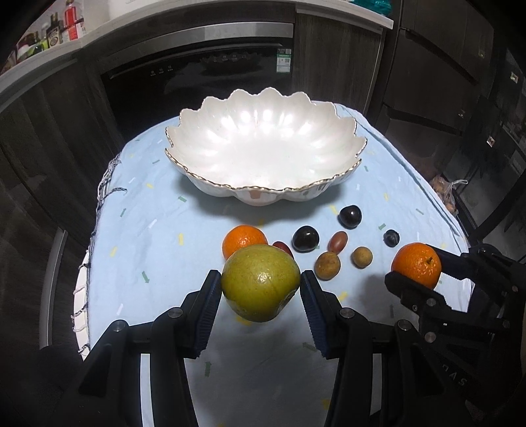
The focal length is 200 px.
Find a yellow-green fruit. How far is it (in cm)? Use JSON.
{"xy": [260, 278], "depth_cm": 10.0}
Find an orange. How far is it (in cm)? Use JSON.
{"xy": [417, 261], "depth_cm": 11.2}
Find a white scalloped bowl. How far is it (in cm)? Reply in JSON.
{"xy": [262, 148], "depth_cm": 30.9}
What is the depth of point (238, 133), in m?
0.333
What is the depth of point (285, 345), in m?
0.157
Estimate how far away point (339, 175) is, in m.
0.200
